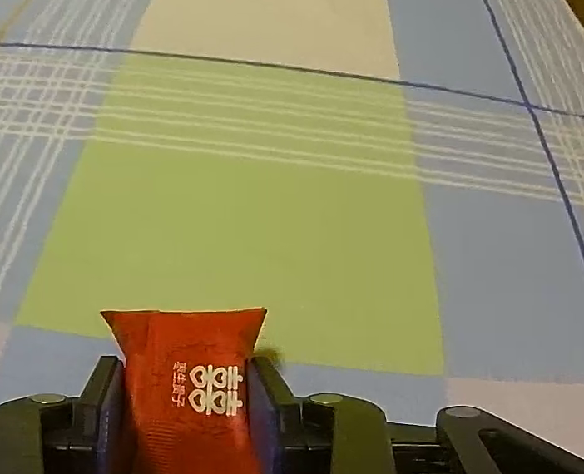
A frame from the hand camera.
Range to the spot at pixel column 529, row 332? Around 8.8 in.
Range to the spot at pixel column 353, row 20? Around 14.0 in.
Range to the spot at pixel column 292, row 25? Around 13.5 in.
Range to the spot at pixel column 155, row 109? Around 10.9 in.
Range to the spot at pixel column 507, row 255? Around 9.8 in.
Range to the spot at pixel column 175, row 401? Around 5.1 in.
